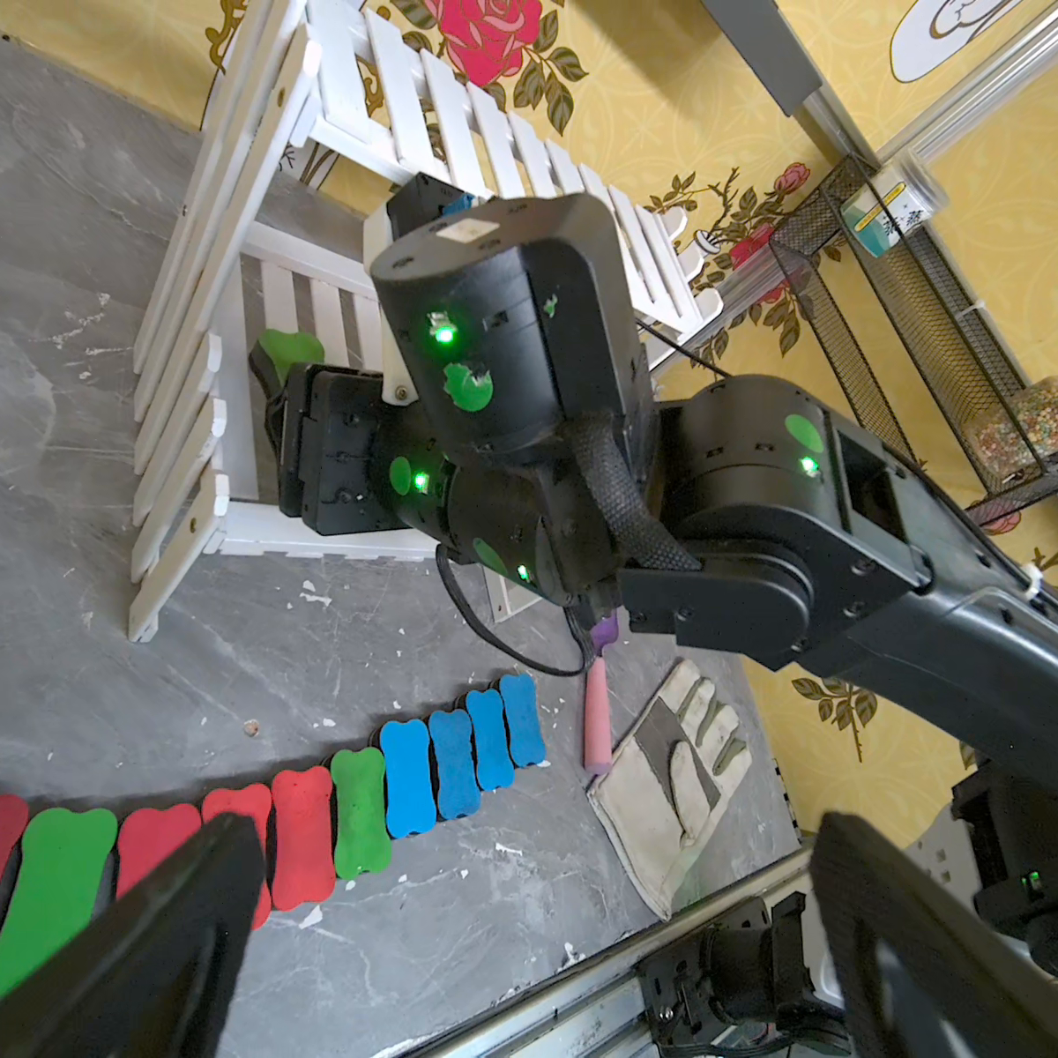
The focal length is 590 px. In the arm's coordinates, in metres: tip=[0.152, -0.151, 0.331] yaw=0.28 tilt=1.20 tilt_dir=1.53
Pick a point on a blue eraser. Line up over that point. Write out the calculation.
Blue eraser: at (450, 725)
Going straight down, the gripper lands at: (121, 920)
Error right in the picture ≈ 0.179 m
Error up in the picture ≈ 0.123 m
Picture right, in the arm's axes = (cos(yaw), sin(yaw)) = (cos(0.28), sin(0.28)) = (0.961, 0.276)
Picture up, in the arm's axes = (-sin(yaw), cos(yaw)) = (-0.276, 0.961)
Move = error right × picture right + error up × picture up = 0.179 × (0.961, 0.276) + 0.123 × (-0.276, 0.961) = (0.138, 0.168) m
New position = tip + move = (0.152, -0.151) + (0.138, 0.168) = (0.290, 0.017) m
Distance to move = √(0.138² + 0.168²) = 0.217 m
Lined up before moving (within 0.02 m)? 0.217 ≥ 0.02, so no
